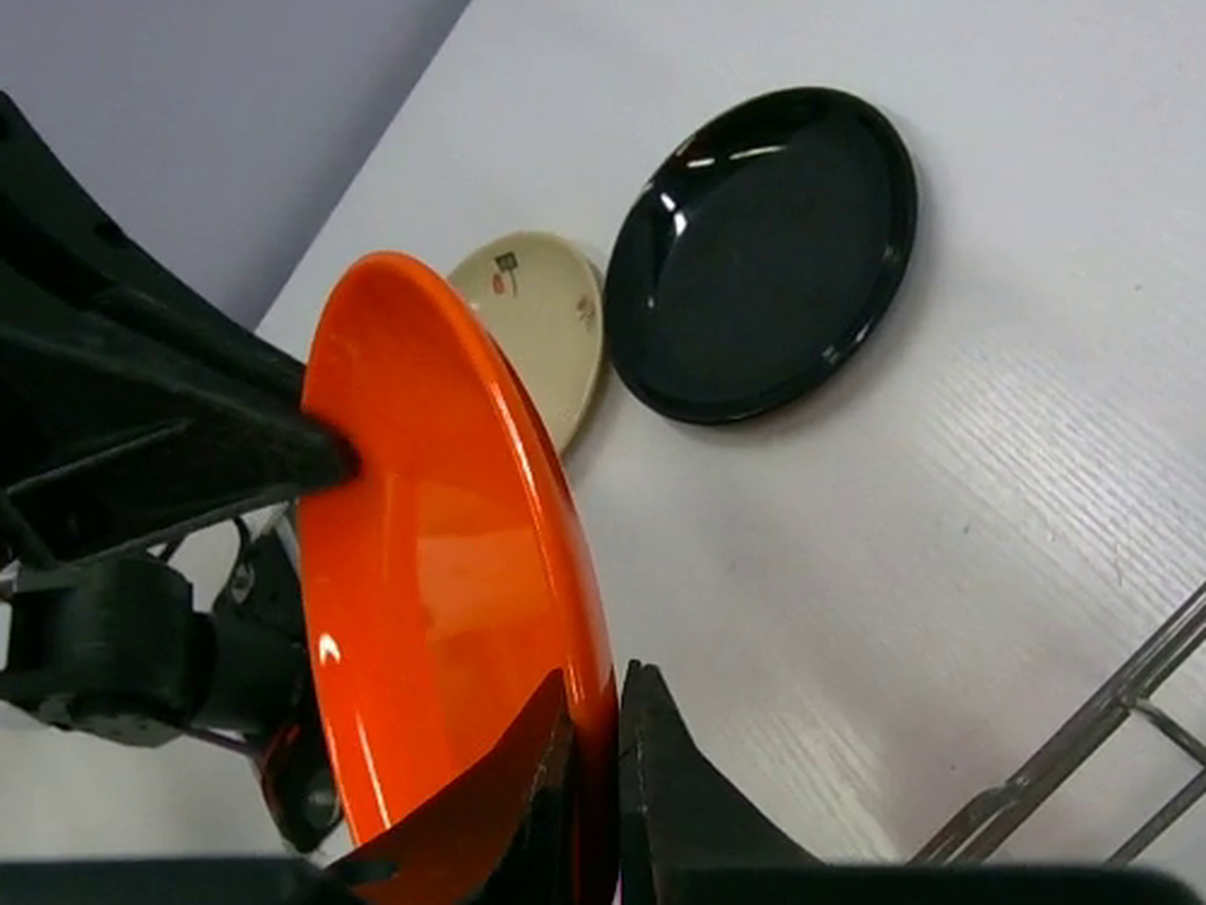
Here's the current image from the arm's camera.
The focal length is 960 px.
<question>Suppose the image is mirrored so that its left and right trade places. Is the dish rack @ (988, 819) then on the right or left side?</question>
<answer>left</answer>
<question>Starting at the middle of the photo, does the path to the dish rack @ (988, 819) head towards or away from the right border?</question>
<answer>towards</answer>
